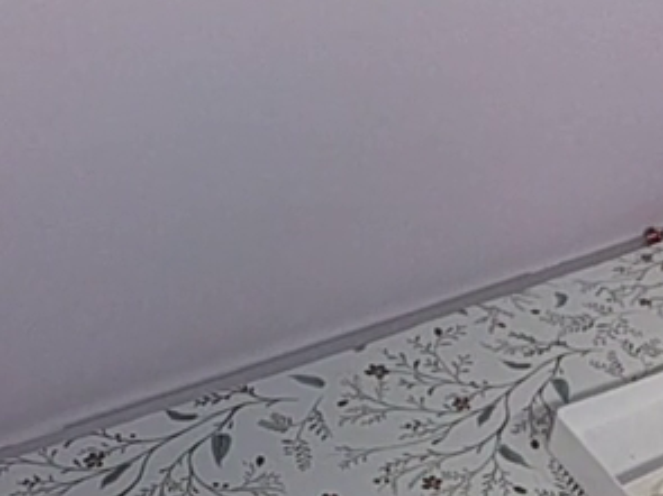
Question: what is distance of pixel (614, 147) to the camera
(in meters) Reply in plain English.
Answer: The z-distance from the camera to pixel (614, 147) is 0.769m.

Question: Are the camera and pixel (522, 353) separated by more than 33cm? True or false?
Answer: true

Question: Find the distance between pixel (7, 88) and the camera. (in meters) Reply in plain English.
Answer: The distance from the camera to pixel (7, 88) is 0.434m.

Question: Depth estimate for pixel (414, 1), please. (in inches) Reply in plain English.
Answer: From where the picture was taken, pixel (414, 1) is about 21.9in away.

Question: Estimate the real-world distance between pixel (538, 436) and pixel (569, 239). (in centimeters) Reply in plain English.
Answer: Straight-line distance, pixel (538, 436) to pixel (569, 239): 30.3cm.

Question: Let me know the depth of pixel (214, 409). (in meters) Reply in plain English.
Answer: The range from the camera to pixel (214, 409) is 0.577m.

